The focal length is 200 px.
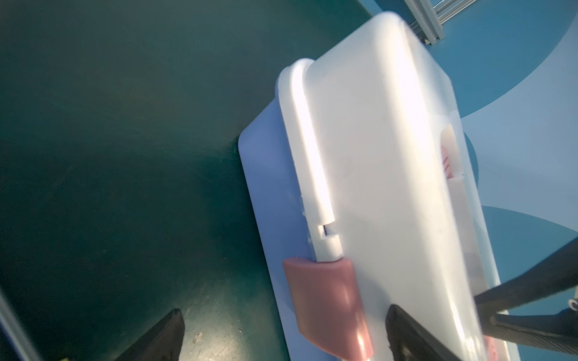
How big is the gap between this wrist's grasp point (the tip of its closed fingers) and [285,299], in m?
0.065

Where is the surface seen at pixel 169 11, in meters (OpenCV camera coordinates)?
(-0.085, -0.124, 0.148)

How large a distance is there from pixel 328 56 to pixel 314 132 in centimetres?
3.4

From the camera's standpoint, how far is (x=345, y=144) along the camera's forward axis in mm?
96

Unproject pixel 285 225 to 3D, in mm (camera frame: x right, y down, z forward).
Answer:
(0, 21, 136)

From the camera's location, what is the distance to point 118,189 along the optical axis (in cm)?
11.3

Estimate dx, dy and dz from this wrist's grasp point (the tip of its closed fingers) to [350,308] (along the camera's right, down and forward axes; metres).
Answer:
(0.033, 0.003, 0.006)

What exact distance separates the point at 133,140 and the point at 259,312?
141 mm

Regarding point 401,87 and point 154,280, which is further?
point 154,280

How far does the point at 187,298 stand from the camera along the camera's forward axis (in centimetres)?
12.6

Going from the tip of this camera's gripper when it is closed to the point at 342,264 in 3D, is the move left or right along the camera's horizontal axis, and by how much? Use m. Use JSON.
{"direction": "right", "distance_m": 0.029}

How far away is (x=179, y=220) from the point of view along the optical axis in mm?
131

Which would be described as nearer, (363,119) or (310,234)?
(363,119)

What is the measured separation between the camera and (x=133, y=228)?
11.4cm

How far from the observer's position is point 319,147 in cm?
10.6

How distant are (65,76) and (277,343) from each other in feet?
0.691

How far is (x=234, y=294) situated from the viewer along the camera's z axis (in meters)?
0.146

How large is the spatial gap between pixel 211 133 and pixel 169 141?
0.099 ft

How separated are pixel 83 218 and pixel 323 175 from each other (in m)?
0.124

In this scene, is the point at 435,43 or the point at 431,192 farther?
the point at 435,43

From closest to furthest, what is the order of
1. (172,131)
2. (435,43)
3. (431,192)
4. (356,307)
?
(431,192), (356,307), (172,131), (435,43)

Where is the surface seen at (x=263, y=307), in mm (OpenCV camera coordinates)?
(-18, 85, 160)

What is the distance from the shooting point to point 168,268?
12.2cm

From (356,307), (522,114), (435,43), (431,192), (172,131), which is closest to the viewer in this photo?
(431,192)

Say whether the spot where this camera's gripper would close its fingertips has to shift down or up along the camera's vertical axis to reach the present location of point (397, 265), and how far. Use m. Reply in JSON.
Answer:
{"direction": "up", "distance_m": 0.021}

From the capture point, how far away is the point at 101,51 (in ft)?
0.386
